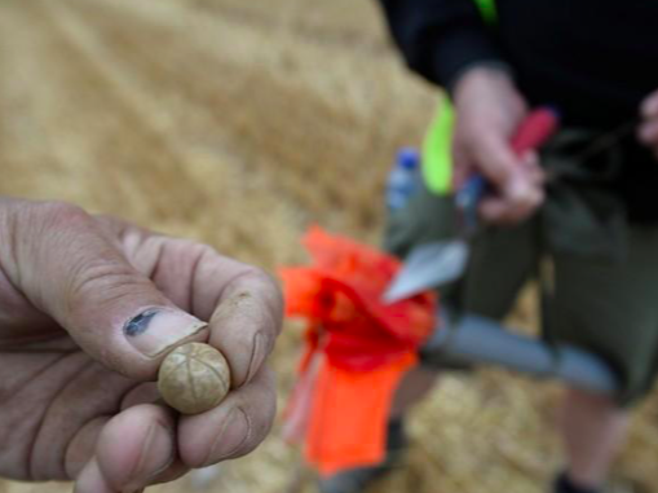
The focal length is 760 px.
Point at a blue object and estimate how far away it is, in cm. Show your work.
Position in the image: (402, 179)
Edges: (393, 210), (411, 149)
Size in pixels = sqrt((411 - 393)^2 + (210 - 149)^2) = 64 px
Physical size: about 9.6 cm
Distance from the camera = focal length * physical size / size in pixels = 760 * 9.6 / 64 = 114.0 cm
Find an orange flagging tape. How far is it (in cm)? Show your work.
Position in the image: (348, 350)
Edges: (343, 469), (353, 241)
Size in pixels = sqrt((353 - 343)^2 + (469 - 241)^2) = 228 px
Physical size: about 26.3 cm
Distance from the camera = focal length * physical size / size in pixels = 760 * 26.3 / 228 = 87.7 cm
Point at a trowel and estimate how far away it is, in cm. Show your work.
Position in the image: (466, 201)
Edges: (393, 302), (551, 110)
Size in pixels = sqrt((551 - 393)^2 + (302 - 110)^2) = 249 px
Physical size: about 29.7 cm
Distance from the camera = focal length * physical size / size in pixels = 760 * 29.7 / 249 = 90.7 cm
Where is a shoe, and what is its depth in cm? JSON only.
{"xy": [365, 475], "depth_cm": 126.4}
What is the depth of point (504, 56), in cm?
100.1
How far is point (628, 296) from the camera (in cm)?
100.5
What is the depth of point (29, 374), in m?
0.663
